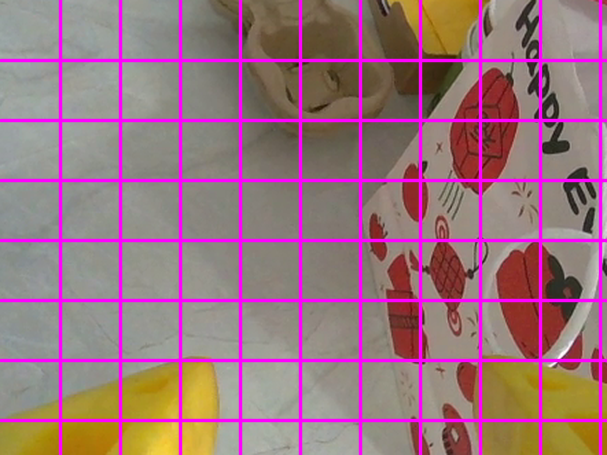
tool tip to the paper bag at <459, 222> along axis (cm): 17.7
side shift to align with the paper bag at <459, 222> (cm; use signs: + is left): -6.2
